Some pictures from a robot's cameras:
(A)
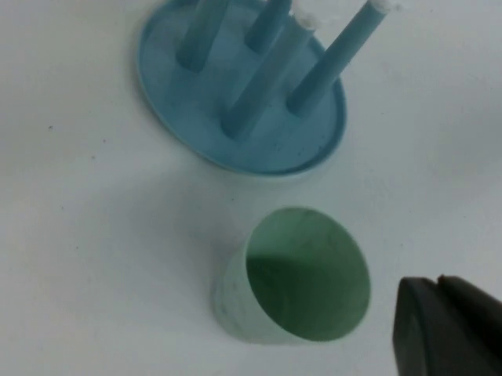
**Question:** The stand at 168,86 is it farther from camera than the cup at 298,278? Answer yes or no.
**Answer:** Yes

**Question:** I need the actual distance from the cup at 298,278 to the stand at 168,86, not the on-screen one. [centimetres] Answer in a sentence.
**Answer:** The cup at 298,278 and the stand at 168,86 sit about 18 centimetres from each other.

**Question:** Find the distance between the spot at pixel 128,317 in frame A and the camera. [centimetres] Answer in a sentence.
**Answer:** The z-distance from the camera to the spot at pixel 128,317 in frame A is 30 centimetres.

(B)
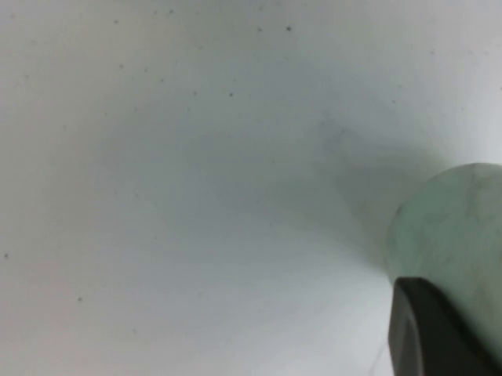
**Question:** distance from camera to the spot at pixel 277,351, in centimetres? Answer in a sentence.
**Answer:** The spot at pixel 277,351 appears at a camera distance of 19 centimetres.

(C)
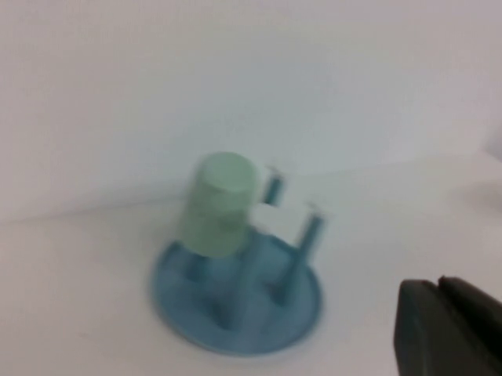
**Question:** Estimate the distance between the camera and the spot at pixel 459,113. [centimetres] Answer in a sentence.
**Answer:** The distance from the camera to the spot at pixel 459,113 is 83 centimetres.

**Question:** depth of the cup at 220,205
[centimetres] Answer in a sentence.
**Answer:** The picture puts the cup at 220,205 at a depth of 44 centimetres.

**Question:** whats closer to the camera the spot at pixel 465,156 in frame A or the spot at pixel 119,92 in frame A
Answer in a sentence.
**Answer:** Out of the spot at pixel 465,156 in frame A and the spot at pixel 119,92 in frame A, closest to the camera is the spot at pixel 119,92 in frame A.

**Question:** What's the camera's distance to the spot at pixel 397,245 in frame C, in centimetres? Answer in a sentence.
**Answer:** The distance between the lens and the spot at pixel 397,245 in frame C is 63 centimetres.

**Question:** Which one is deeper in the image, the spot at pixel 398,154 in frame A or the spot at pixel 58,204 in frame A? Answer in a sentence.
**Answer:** Comparing the spot at pixel 58,204 in frame A with the spot at pixel 398,154 in frame A, the object at greater depth is the spot at pixel 398,154 in frame A.

